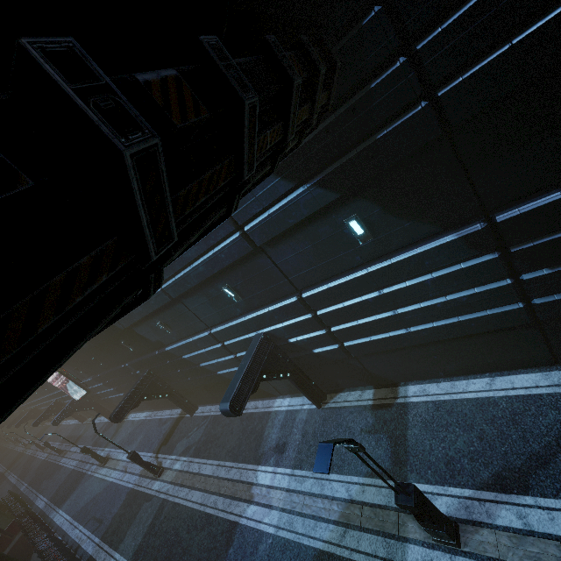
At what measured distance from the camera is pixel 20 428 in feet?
254

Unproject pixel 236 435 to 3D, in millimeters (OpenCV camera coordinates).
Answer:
(-2577, 9006, 16328)

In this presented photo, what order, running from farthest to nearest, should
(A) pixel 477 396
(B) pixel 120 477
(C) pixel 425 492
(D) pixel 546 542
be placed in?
1. (B) pixel 120 477
2. (A) pixel 477 396
3. (C) pixel 425 492
4. (D) pixel 546 542

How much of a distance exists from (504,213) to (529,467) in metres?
6.83

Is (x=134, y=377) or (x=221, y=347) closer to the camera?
(x=221, y=347)

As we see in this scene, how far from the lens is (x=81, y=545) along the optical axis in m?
18.2

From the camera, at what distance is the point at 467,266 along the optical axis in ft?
24.6

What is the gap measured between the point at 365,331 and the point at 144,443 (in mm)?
22306

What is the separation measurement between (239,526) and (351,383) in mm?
7624

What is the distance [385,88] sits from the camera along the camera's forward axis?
18.7 ft

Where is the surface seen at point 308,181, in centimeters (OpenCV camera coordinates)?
(75, -268, 761)

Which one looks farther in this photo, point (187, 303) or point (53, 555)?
point (53, 555)

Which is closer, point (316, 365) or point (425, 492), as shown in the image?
point (425, 492)

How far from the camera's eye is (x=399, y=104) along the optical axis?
581 centimetres

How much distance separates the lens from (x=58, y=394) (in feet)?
118

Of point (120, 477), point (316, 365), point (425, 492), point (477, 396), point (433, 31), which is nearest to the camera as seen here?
point (433, 31)

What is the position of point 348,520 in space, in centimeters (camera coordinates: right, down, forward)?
(227, 801, 938)

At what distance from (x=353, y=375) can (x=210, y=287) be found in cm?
747

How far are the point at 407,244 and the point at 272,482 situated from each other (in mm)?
11606

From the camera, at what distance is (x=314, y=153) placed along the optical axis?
22.9ft

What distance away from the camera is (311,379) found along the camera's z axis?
46.0ft

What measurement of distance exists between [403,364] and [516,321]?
418cm

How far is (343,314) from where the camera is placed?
33.3 ft
